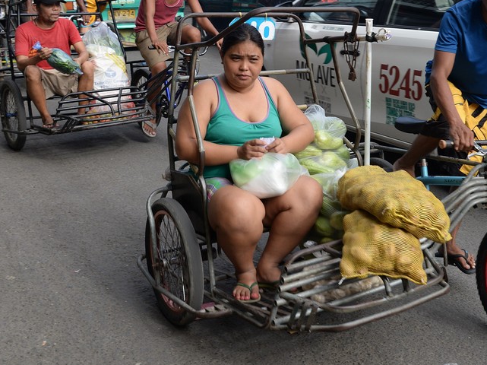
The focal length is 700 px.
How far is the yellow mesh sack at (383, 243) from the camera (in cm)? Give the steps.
Edge pixels: (341, 257), (423, 257)
Actual span ≈ 33.4 cm
Apparent span = 423 - 341 = 82 px
Depth = focal length * actual span / apparent span = 700 * 33.4 / 82 = 285.1 cm
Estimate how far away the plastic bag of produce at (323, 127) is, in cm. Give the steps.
Edge pixels: (320, 106), (320, 149)
Actual span ≈ 23.6 cm
Apparent span = 149 - 106 = 43 px
Depth = focal length * actual span / apparent span = 700 * 23.6 / 43 = 384.2 cm
